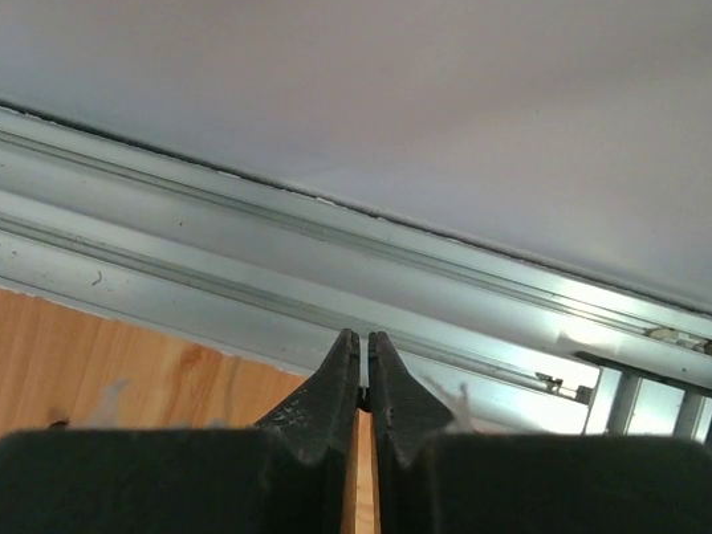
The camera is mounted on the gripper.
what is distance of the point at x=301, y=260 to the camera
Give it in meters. approximately 0.267 meters
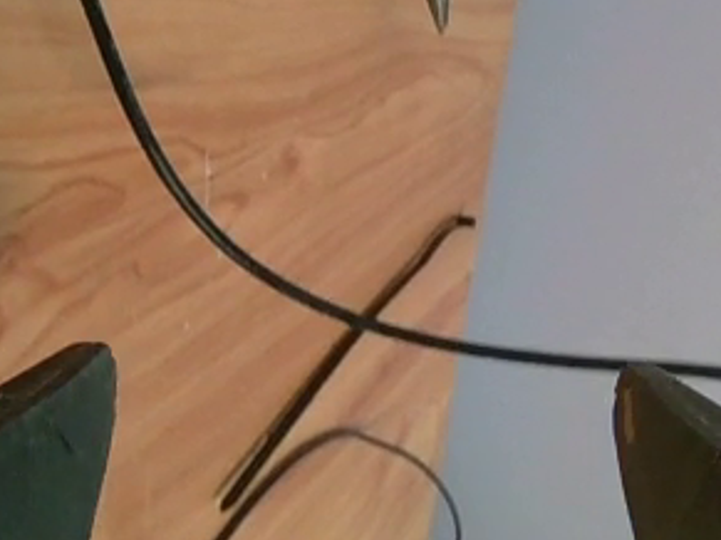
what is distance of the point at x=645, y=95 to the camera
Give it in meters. approximately 0.522 meters
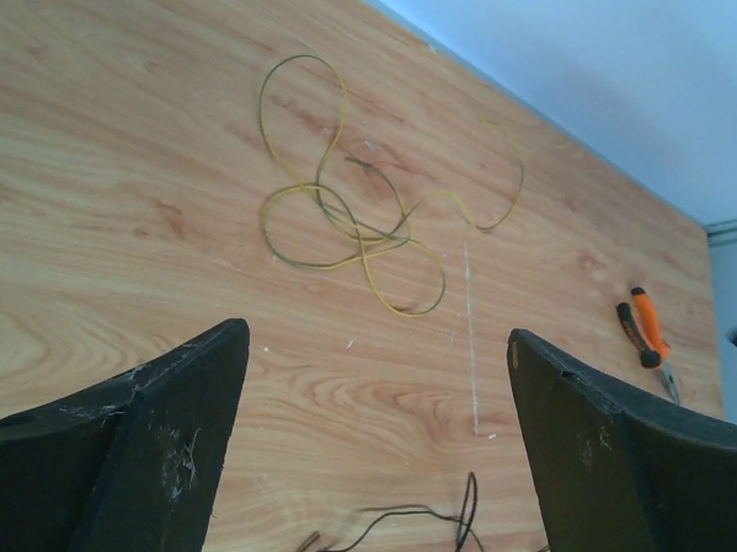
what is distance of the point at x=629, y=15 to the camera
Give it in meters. approximately 0.432 meters
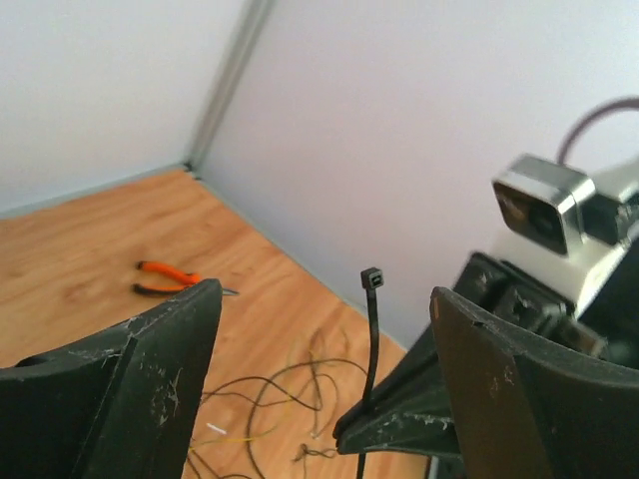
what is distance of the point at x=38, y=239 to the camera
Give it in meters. approximately 0.539 meters
